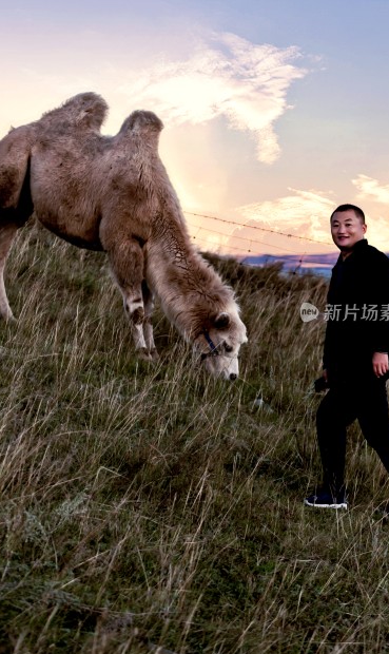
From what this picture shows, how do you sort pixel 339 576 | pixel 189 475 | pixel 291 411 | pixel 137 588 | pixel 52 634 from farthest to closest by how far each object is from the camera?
pixel 291 411
pixel 189 475
pixel 339 576
pixel 137 588
pixel 52 634

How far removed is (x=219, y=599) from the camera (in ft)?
9.74

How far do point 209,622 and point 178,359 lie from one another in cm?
476

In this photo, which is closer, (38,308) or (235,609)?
(235,609)

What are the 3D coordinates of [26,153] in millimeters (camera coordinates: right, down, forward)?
(-2110, -2184, 8169)

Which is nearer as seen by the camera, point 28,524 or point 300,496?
point 28,524

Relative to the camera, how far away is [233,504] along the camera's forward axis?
4000mm

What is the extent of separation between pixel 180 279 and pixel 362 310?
303 cm

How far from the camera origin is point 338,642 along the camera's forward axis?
8.88ft

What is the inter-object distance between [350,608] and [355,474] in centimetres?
230

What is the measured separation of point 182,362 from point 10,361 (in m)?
1.91

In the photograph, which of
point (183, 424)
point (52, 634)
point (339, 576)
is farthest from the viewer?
point (183, 424)

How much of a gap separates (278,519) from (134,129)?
5228 mm

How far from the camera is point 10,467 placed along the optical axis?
3.39 meters

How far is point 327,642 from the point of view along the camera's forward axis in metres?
2.87

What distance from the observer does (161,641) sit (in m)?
2.45

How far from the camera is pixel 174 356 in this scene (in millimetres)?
7841

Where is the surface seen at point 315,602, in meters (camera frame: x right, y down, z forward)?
(0.59, 1.34, 3.19)

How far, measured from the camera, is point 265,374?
8.19m

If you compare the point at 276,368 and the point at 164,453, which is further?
the point at 276,368

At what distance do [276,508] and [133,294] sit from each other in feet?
12.1

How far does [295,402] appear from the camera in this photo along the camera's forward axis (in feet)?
23.6

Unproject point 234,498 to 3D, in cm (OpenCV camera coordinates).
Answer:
(25, 108, 411)
